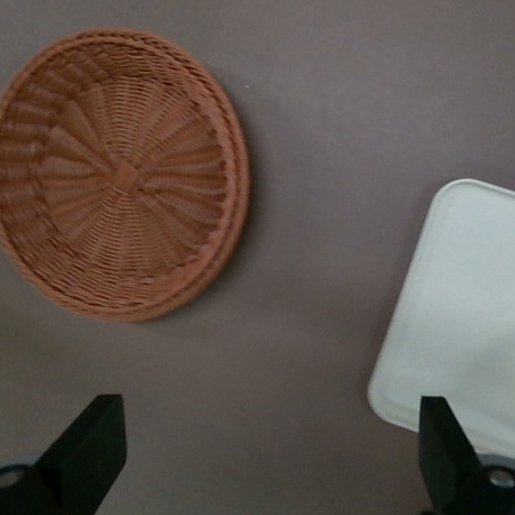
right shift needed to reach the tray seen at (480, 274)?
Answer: Yes.
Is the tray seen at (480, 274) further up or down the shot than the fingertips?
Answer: Up.
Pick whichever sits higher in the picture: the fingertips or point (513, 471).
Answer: The fingertips.
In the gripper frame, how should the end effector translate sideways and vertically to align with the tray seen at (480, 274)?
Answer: Right by 18.3 centimetres / down by 4.0 centimetres.
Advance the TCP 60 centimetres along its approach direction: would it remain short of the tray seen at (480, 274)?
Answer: No.
